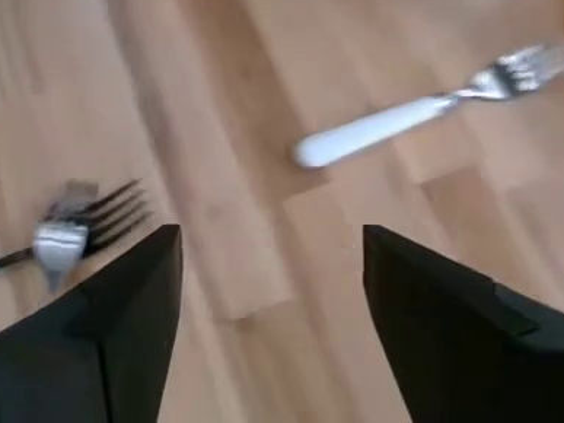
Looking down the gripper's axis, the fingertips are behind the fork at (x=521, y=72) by 186 millimeters.
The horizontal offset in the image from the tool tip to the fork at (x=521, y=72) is 161 millimeters to the right.
